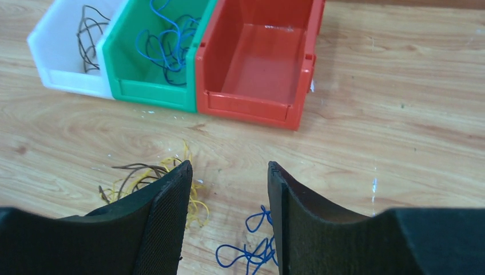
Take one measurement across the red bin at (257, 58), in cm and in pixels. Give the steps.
Physical size ≈ 12.4 cm
Edges: (200, 45), (314, 66)
Size in pixels = √((314 − 200)² + (66 − 45)²) = 116 px
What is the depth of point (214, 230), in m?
0.267
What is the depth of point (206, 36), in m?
0.270
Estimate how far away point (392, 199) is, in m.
0.251
